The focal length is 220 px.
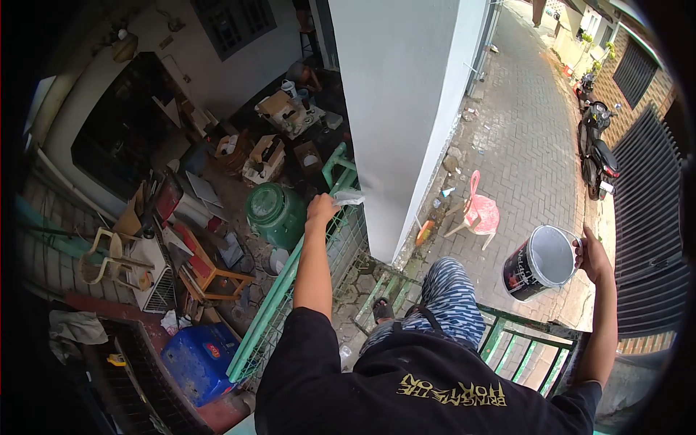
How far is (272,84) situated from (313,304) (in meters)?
3.39

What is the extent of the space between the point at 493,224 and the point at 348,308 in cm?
169.9

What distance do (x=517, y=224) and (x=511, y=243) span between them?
300 millimetres

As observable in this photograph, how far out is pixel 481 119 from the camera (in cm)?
310.5

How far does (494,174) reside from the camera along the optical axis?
263.0cm

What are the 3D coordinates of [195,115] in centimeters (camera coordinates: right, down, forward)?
(-218.5, -131.1, 223.8)

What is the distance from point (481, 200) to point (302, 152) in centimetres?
215.8

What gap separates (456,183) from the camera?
259.8 cm

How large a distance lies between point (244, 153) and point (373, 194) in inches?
75.17

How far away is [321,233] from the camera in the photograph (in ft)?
1.74

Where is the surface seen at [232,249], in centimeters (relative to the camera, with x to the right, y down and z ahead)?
(-153.4, 47.1, 242.5)

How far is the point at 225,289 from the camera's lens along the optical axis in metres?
2.18

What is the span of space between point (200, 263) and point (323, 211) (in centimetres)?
175.8

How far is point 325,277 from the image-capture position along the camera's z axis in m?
0.49

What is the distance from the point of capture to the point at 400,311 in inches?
83.76

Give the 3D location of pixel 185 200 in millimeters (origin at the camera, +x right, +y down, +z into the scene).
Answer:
(-1829, -117, 1869)

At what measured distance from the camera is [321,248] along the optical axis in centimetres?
51.5

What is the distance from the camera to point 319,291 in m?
0.46
